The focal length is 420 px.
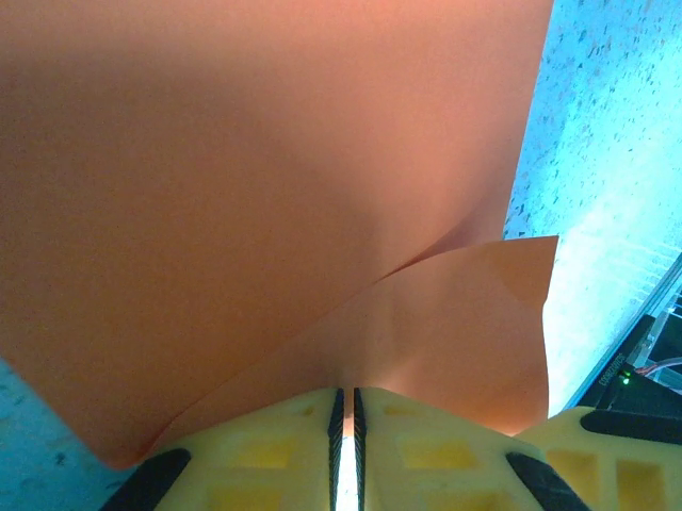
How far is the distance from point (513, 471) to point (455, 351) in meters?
0.054

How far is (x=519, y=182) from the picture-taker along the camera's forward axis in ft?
0.372

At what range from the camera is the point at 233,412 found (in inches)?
2.83

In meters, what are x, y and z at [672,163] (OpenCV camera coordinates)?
(0.191, -0.053, 0.236)

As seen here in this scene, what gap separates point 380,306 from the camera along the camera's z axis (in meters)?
0.088

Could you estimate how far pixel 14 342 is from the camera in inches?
1.78

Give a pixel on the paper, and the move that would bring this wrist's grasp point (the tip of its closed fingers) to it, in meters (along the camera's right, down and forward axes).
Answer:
(268, 160), offset (-0.011, -0.047, -0.036)

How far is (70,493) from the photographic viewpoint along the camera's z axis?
0.058 metres

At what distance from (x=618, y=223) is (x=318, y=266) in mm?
196

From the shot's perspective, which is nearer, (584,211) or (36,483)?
(36,483)

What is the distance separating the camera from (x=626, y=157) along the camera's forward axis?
0.562ft

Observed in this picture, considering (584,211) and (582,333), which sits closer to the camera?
(584,211)

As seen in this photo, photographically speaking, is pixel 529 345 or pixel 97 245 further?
pixel 529 345

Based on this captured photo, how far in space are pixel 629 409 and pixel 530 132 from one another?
381 millimetres

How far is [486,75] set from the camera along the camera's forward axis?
0.271ft

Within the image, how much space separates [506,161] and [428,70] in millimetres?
40

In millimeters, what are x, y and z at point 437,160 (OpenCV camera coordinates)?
(19, -19, 82)

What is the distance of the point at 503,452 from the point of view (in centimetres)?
6.2
